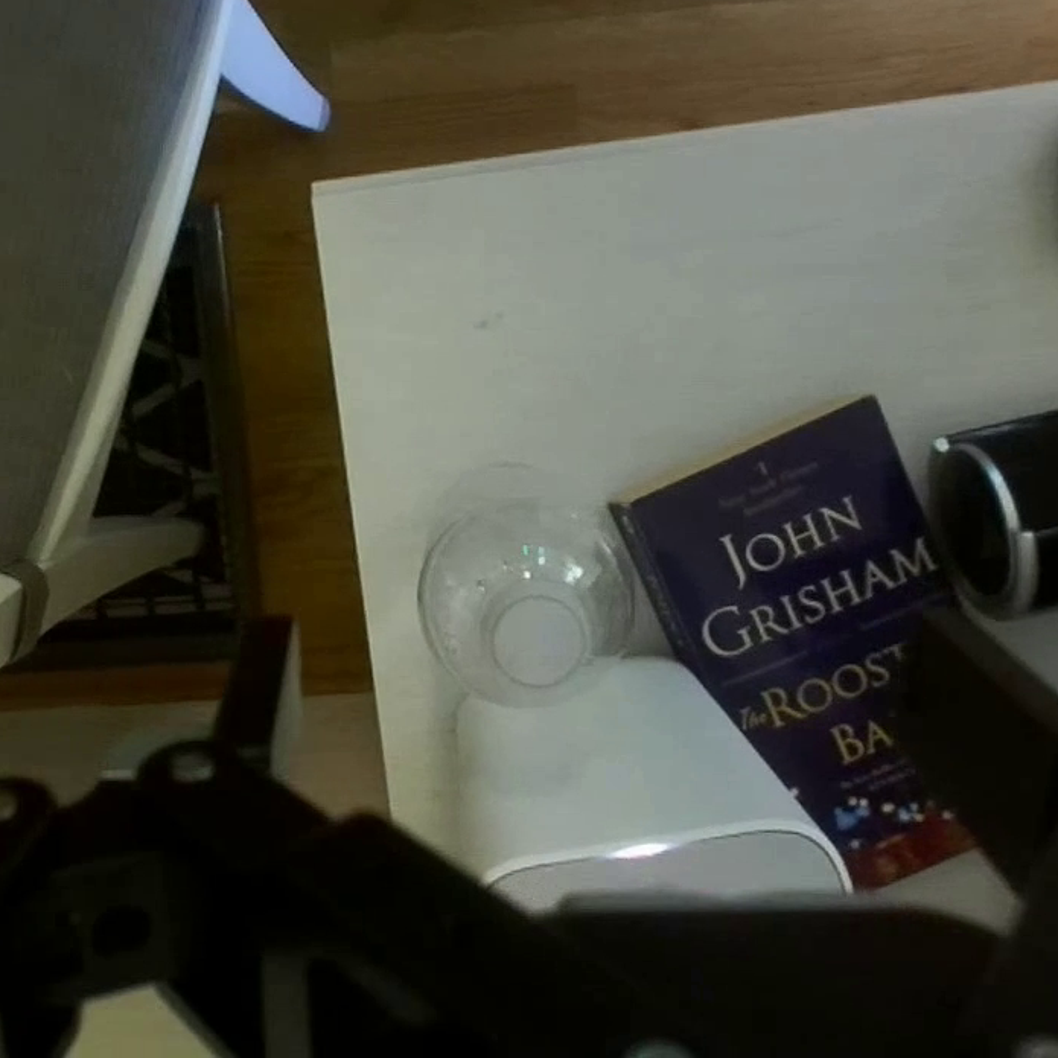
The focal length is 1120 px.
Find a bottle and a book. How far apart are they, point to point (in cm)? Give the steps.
Bottle: at (532, 609), depth ≈ 28.4 cm
Book: at (789, 615), depth ≈ 44.3 cm
Difference across the image ≈ 12.3 cm
Depth difference = 44.3 - 28.4 = 15.9 cm
Total distance = √(difference across the image² + depth difference²) = √(12.3² + 15.9²) = 20.1 cm
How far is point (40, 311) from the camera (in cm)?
63.2
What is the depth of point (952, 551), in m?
0.43
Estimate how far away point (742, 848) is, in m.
0.29
